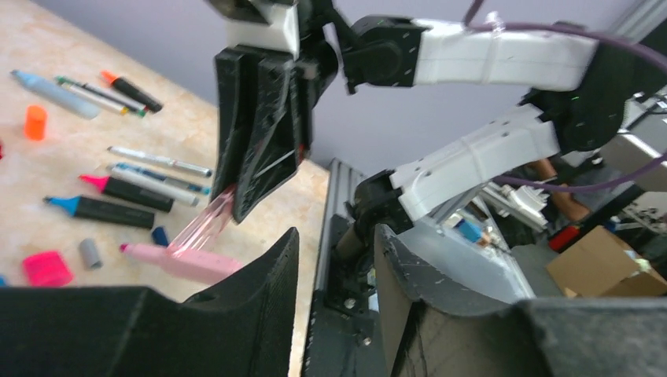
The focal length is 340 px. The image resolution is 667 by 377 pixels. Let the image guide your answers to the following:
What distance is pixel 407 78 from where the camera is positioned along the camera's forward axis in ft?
1.113

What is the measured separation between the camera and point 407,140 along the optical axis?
76.4 centimetres

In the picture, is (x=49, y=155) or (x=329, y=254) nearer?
(x=49, y=155)

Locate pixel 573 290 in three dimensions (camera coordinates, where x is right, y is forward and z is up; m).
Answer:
(2.257, 3.245, -0.990)

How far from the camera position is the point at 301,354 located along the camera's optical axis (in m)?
0.376

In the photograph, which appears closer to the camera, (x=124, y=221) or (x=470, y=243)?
(x=124, y=221)

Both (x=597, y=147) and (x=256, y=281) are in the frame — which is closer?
(x=256, y=281)

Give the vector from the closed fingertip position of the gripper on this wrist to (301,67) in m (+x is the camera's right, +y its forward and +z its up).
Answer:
(-0.028, 0.105, 0.110)

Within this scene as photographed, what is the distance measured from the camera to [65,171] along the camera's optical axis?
0.375 meters

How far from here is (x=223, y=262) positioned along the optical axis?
0.205 m

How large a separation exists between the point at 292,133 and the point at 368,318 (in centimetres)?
29.8

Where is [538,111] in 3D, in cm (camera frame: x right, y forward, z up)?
(23.3, 39.4, 9.0)

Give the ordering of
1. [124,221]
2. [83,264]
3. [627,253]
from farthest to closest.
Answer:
[627,253] → [124,221] → [83,264]

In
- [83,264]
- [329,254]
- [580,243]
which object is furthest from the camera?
[580,243]

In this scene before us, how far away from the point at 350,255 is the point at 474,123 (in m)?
0.440

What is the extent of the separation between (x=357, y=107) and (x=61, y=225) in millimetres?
548

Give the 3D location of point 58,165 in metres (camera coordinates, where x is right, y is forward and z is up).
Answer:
(-0.315, 0.377, 0.026)

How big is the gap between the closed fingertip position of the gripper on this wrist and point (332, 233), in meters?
0.411

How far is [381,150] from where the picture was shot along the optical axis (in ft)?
2.552

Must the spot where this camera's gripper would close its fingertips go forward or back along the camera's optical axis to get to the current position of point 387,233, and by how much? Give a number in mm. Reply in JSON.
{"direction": "back", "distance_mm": 19}

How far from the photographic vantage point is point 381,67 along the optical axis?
319 mm

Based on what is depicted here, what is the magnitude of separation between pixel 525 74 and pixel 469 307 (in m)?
0.361

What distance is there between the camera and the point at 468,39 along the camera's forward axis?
0.328 metres

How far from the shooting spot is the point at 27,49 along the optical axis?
48.7 centimetres

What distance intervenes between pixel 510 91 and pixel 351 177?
0.378m

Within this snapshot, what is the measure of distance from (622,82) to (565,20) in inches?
14.03

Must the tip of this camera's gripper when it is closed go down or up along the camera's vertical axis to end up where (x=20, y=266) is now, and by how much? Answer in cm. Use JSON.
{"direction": "down", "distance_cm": 4.7}
